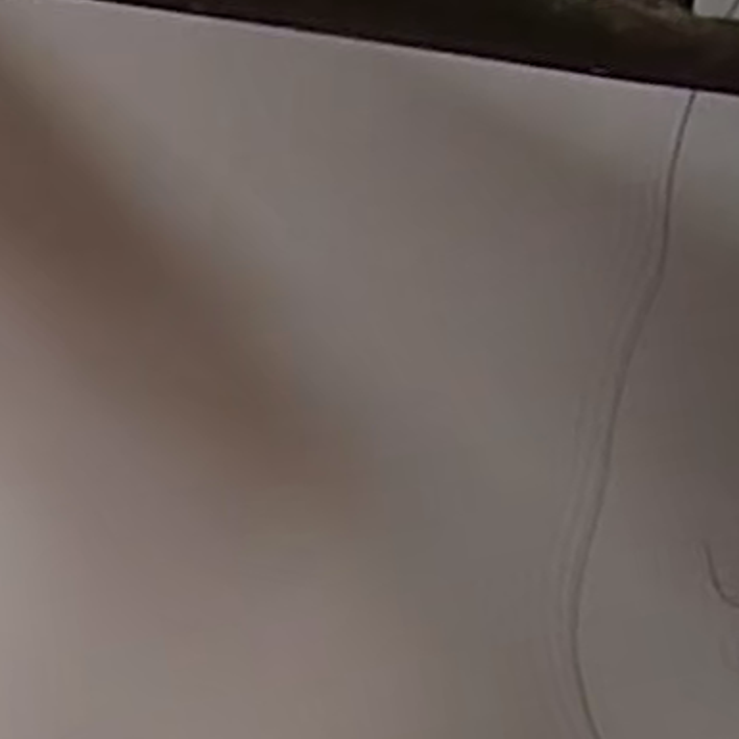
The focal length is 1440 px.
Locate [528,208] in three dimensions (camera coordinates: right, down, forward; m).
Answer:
(0.062, -0.062, 0.560)

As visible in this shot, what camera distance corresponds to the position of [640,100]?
0.513m

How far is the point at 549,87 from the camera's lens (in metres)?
0.549

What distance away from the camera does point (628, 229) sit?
0.518m

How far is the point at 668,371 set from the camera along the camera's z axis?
0.537 meters

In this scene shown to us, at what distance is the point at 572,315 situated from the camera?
54.9 centimetres

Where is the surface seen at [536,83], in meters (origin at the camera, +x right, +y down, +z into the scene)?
(0.064, -0.108, 0.553)

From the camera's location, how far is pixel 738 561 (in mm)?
581

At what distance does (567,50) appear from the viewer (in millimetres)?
376

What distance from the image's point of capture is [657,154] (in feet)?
1.656

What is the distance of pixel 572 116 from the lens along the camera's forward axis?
54.0 cm

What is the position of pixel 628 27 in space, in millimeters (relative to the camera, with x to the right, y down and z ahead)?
(67, -87, 375)
